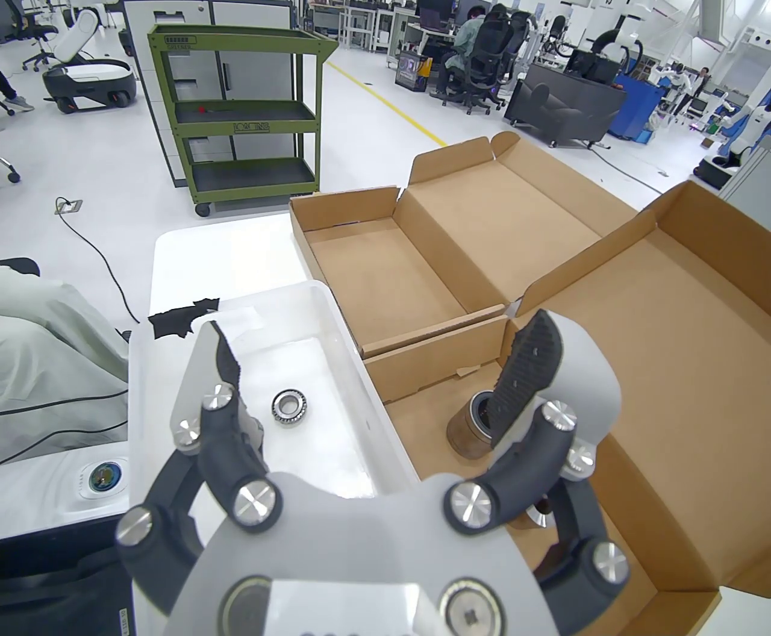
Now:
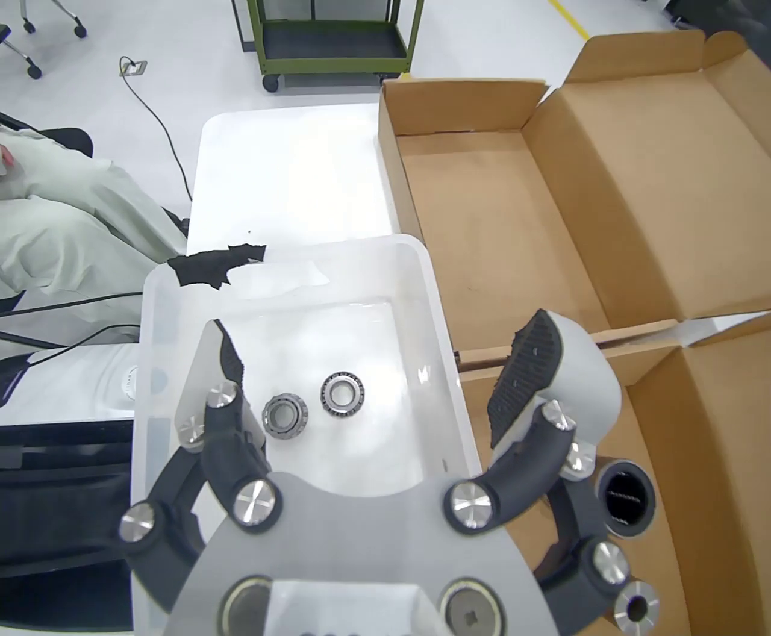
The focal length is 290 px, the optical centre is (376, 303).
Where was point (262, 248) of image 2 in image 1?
[217, 300]
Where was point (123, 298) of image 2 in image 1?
[70, 404]
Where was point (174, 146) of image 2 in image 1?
[112, 270]
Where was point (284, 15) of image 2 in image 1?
[209, 158]
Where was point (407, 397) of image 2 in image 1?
[341, 402]
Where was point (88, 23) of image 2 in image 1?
[21, 170]
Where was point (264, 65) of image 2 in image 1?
[196, 196]
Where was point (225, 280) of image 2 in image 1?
[189, 330]
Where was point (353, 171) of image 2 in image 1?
[278, 258]
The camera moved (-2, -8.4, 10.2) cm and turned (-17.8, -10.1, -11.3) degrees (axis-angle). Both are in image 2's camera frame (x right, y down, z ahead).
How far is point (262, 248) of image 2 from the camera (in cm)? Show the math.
Match in image 1: (217, 300)
Lens distortion: small
Without the rotation = (217, 300) rotated by (17.8, 10.1, 11.3) degrees = (283, 184)
Shift in y = 184 - 248 = -64 px
Pixels from centre = 184 - 303 = -119 px
Depth = (focal length * move down - pixels from centre * move ahead) / shift = (290 * (-8.4) - (-119) * 10.2) / (-64) = (-2436 - (-1213.8)) / (-64) = -1222.2 / (-64) = 19.1 cm
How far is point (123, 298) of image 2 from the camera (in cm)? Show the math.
Match in image 1: (70, 404)
Lens distortion: too large to triangulate
Estimated depth ≈ 52.3 cm
